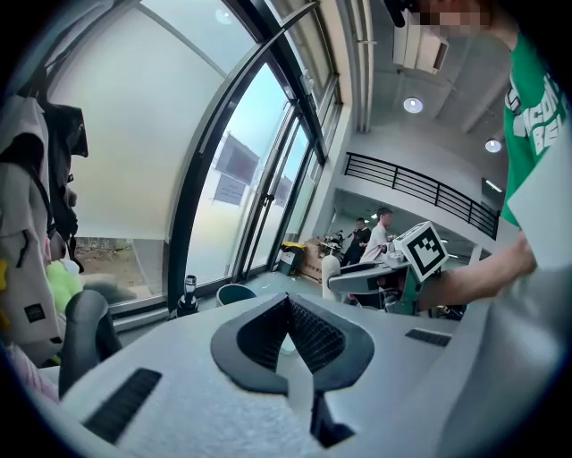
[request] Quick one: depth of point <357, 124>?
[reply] 11.9 ft
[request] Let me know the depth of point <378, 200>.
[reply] 11.5 ft
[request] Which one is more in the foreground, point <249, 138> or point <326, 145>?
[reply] Point <249, 138>
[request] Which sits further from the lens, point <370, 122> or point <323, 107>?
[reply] Point <370, 122>
